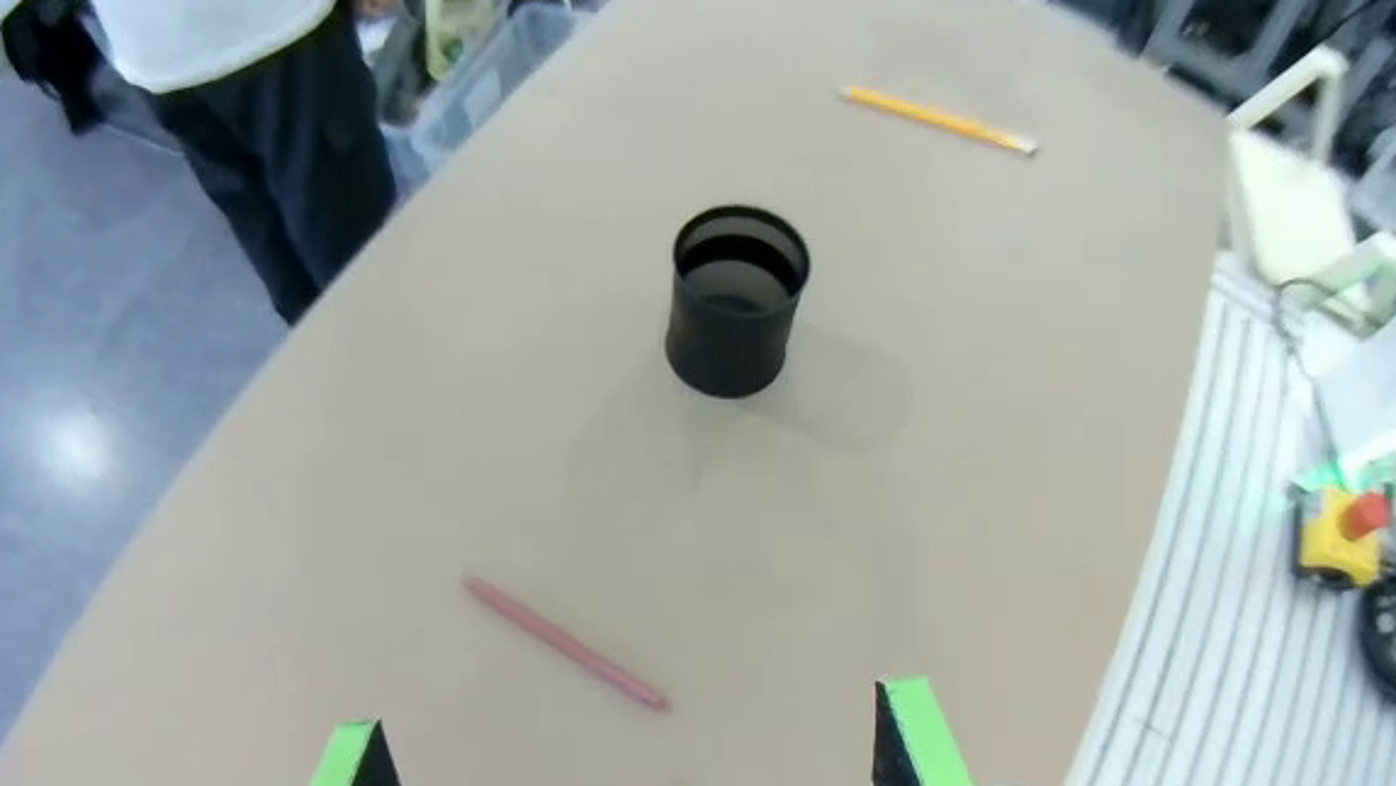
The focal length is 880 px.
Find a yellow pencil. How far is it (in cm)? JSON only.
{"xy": [879, 100], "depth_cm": 69.5}
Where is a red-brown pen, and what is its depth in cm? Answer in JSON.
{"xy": [485, 592], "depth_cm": 53.0}
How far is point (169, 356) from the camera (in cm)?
169.8
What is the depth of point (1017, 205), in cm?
65.5
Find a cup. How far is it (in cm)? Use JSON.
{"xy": [740, 264], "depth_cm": 55.7}
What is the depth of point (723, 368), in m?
0.554
